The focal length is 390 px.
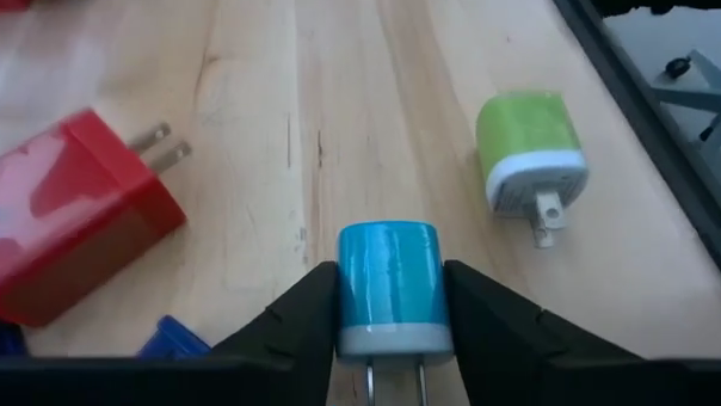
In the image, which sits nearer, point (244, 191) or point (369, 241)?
point (369, 241)

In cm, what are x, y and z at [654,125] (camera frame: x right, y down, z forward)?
(12.6, -3.3, 16.5)

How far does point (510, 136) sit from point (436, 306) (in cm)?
6.5

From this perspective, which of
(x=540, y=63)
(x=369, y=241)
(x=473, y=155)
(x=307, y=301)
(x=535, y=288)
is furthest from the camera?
(x=540, y=63)

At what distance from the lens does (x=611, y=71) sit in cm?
18.4

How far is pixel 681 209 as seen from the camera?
0.476 ft

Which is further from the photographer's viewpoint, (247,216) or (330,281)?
(247,216)

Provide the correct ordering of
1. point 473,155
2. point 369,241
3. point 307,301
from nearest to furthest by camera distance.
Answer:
point 307,301 → point 369,241 → point 473,155

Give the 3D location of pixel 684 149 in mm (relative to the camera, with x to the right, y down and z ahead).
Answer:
(132, -22, 157)

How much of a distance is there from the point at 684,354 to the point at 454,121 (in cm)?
11.2

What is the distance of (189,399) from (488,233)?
120 mm

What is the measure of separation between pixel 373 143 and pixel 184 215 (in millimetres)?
77

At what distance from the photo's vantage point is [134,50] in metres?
0.186

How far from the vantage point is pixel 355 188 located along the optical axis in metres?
0.147

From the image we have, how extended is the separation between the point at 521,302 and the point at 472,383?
0.022 metres

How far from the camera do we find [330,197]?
145mm

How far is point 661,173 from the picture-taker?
6.05 inches

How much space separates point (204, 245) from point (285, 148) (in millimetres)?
49

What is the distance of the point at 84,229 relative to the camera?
0.108m

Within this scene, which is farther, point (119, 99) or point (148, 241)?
point (119, 99)

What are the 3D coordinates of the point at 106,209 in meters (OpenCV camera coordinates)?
(-0.074, 0.002, 0.111)

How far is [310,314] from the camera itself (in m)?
0.072

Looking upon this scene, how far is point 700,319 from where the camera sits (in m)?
0.124
